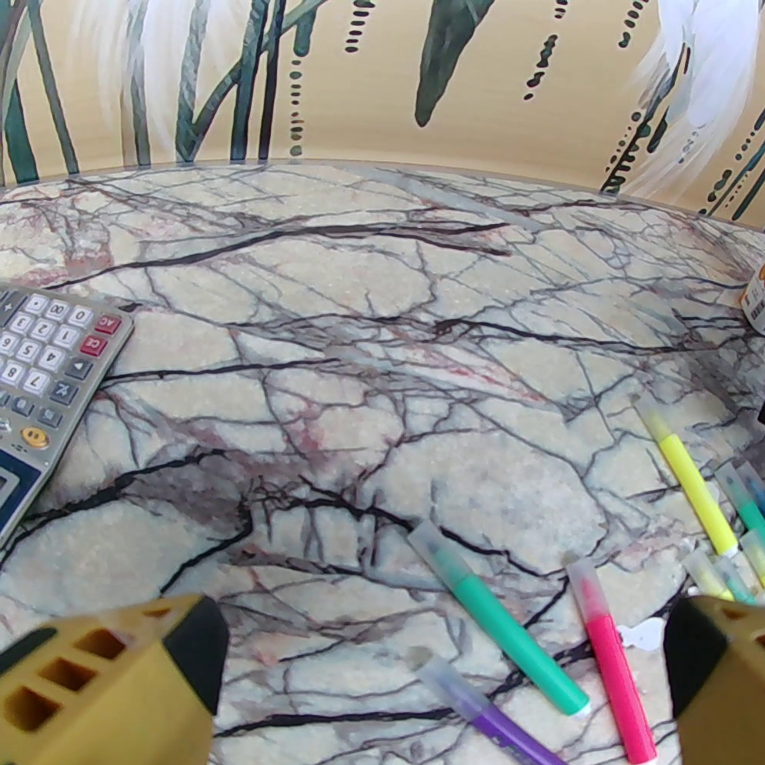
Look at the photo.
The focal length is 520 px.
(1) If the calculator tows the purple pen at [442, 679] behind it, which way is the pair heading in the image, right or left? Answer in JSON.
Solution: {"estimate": "left"}
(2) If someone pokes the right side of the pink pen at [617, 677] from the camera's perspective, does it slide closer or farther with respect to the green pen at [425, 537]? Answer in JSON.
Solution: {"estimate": "closer"}
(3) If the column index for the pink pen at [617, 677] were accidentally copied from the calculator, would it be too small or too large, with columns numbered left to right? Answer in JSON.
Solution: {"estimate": "too small"}
